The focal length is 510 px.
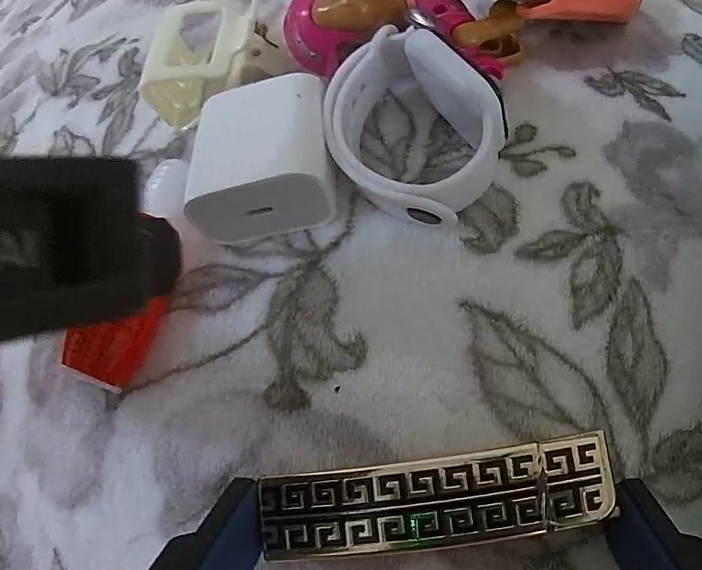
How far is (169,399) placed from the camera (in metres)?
0.141

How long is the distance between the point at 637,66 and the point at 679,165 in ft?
0.155

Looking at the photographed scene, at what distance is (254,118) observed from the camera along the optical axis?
14.2cm

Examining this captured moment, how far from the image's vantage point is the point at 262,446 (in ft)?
0.421

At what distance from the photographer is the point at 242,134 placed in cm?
14.1

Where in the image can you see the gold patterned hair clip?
(435,496)

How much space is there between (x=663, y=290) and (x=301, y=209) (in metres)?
0.103

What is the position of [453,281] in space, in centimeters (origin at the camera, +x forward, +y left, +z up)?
(13.4, -2.7, 0.1)

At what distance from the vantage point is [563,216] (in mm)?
135

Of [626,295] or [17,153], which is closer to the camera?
[626,295]

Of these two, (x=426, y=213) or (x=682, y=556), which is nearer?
(x=682, y=556)

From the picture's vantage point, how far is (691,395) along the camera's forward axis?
0.106m

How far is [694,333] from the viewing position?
112 millimetres

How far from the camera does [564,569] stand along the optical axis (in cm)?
9.8

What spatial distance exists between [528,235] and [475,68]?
4.9cm

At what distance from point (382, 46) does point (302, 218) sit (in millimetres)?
57

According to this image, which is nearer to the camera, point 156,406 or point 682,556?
point 682,556

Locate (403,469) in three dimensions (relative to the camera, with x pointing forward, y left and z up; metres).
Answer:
(0.105, -0.011, -0.040)
